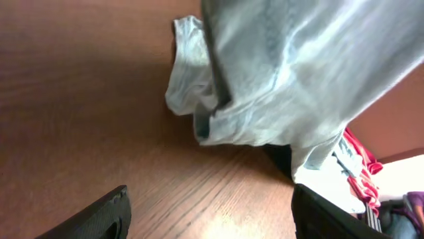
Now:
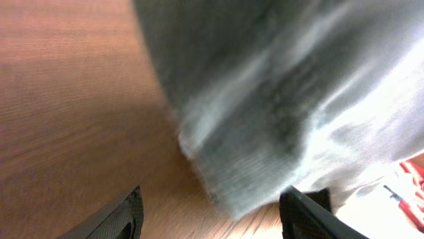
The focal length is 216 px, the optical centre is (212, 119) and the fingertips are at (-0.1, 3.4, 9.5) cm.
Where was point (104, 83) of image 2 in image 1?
[94, 33]
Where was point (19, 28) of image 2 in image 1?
out of view
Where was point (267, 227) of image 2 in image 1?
[238, 179]
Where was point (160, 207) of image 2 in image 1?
[145, 153]
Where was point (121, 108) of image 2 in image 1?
[112, 59]
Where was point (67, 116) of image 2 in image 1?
[60, 59]
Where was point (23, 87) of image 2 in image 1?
[14, 24]
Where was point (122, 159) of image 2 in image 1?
[112, 106]
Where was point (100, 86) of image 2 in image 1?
[90, 35]
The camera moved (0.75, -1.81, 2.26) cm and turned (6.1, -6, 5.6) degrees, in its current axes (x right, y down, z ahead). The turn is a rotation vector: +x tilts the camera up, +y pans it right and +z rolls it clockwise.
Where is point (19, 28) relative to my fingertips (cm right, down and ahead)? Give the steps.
Match in image 1: out of view, so can't triangulate
Depth ~ 21.9 cm
Right of the camera ~ -19.8 cm
Down from the camera ~ -9.4 cm
From the fingertips = (right, down, depth) - fingertips = (-19.8, -9.4, 21.9) - (-0.1, 3.4, 9.5) = (-19.7, -12.8, 12.4) cm
Is that point where the fingertips would close? no
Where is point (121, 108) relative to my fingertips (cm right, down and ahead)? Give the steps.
Match in image 1: (112, 59)
Lens distortion: small
With the camera's turn undone = (112, 59) rotated by (-6.1, 6, -5.6) degrees = (136, 93)
Parallax in x = 136 - 121 = 15 px
Pixels from centre = 136 - 212 = -76 px
Depth = (focal length * move right - pixels from centre * move ahead) / parallax = (216 * 0.75 - (-76) * 2.26) / 15 = (162 - (-171.76)) / 15 = 333.76 / 15 = 22.3 cm
Right of the camera = (x - centre x) * depth / focal length = (121 - 212) * 22.3 / 216 = -9.4 cm
Down from the camera = (y - centre y) * depth / focal length = (108 - 119) * 22.3 / 216 = -1.1 cm
From the fingertips = (right, down, depth) - fingertips = (-9.4, -1.1, 22.3) - (-0.1, 3.4, 9.5) = (-9.3, -4.5, 12.8) cm
Is that point where the fingertips would close? no
